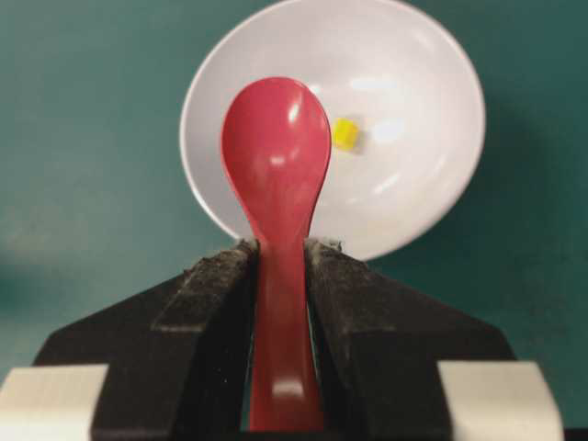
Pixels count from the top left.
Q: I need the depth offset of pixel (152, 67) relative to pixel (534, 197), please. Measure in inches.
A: 2.7 in
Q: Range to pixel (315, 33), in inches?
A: 13.5 in
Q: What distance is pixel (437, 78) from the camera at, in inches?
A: 12.6 in
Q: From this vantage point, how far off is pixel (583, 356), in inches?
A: 12.2 in
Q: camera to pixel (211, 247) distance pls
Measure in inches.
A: 14.2 in
